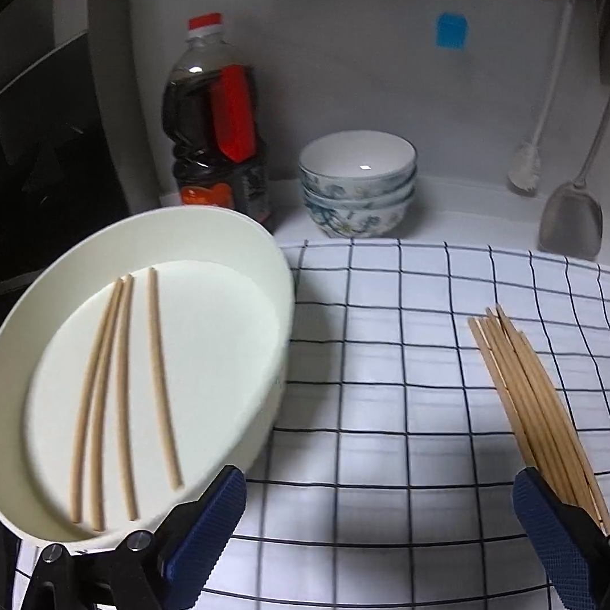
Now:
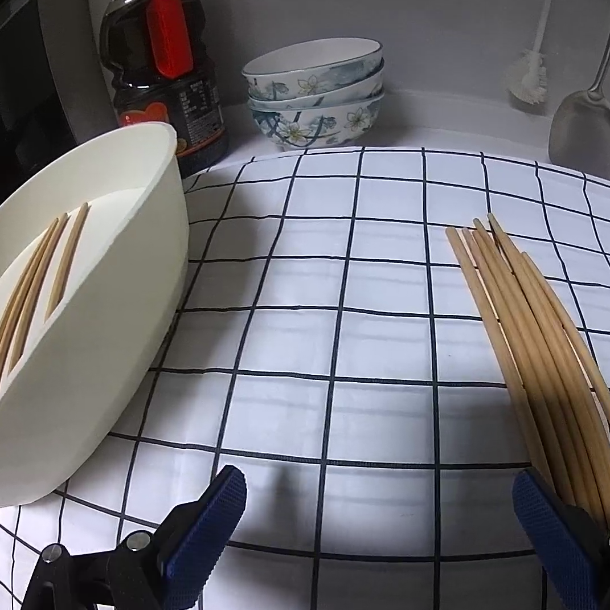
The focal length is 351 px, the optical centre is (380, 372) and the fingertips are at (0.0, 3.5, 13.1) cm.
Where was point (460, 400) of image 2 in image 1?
[483, 444]
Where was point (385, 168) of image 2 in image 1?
[418, 263]
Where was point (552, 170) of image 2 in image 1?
[542, 258]
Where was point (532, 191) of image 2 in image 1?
[527, 278]
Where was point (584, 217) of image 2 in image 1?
[565, 296]
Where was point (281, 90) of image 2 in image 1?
[338, 192]
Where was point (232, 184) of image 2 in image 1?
[296, 270]
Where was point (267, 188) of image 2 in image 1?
[329, 277]
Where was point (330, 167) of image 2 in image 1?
[377, 261]
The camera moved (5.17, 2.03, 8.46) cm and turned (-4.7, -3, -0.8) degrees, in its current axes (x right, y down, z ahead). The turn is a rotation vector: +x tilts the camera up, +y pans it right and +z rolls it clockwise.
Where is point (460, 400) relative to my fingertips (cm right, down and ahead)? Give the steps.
Match in image 1: (483, 444)
Lens distortion: too large to triangulate
Depth by eye ≈ 15.6 cm
Right of the camera = (x − centre x) × depth / focal length = (460 − 380) × 15.6 / 351 = 3.6 cm
Down from the camera = (y − centre y) × depth / focal length = (400 − 372) × 15.6 / 351 = 1.2 cm
Offset = (right, down, depth) − fingertips = (3.6, 1.2, 15.6) − (0.0, 3.5, 13.1) = (3.6, -2.3, 2.5) cm
Would closing now pinch that exact spot? no
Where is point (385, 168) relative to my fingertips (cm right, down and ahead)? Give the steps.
Match in image 1: (418, 263)
Lens distortion: too large to triangulate
Depth by eye ≈ 22.4 cm
Right of the camera ≈ 0.4 cm
Down from the camera ≈ -14.9 cm
Offset = (right, down, depth) − fingertips = (0.4, -14.9, 22.4) − (0.0, 3.5, 13.1) = (0.4, -18.4, 9.3) cm
Would closing now pinch that exact spot? no
